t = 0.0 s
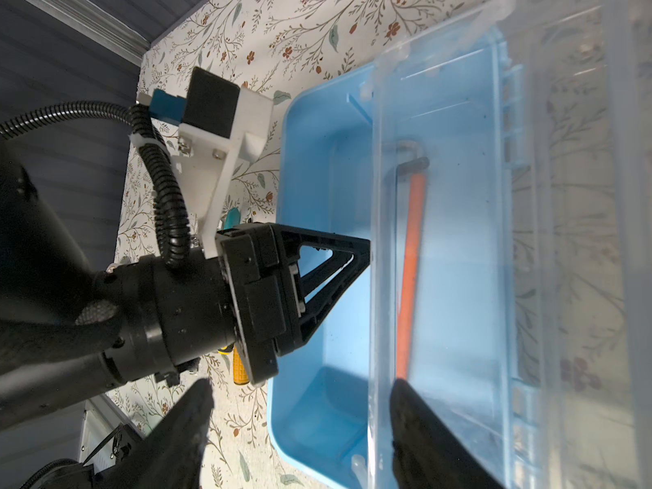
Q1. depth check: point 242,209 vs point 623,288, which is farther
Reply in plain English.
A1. The more distant is point 242,209.

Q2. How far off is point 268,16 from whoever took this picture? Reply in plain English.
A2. 36.6cm from the camera.

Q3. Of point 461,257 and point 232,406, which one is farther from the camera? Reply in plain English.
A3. The farther one is point 232,406.

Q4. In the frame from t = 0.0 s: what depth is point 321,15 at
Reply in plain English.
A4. 31.6cm from the camera.

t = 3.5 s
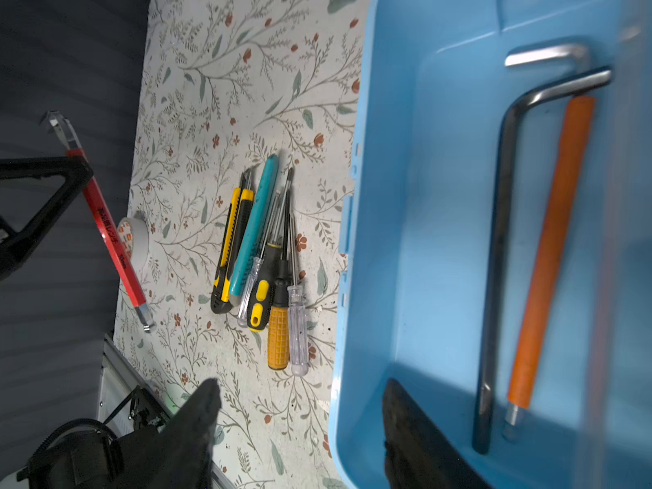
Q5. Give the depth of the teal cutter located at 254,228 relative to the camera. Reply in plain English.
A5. That's 27.6cm.

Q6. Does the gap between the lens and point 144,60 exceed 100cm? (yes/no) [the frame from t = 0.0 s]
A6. No

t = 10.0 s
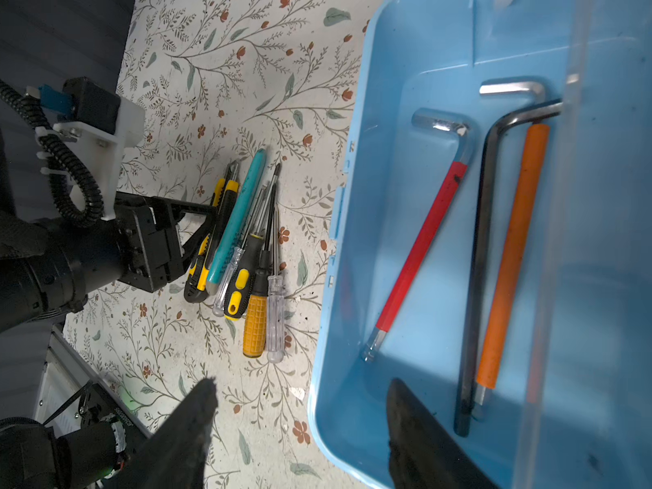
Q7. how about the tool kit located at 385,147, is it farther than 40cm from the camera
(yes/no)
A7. No

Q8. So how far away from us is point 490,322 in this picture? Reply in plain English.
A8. Somewhere near 18.7cm.

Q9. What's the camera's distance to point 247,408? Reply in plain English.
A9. That's 27.5cm.

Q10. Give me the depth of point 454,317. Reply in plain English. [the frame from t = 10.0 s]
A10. Point 454,317 sits about 20.2cm away.

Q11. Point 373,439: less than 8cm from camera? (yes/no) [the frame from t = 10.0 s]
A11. No

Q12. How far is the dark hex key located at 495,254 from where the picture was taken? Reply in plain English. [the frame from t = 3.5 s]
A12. About 17.6cm.

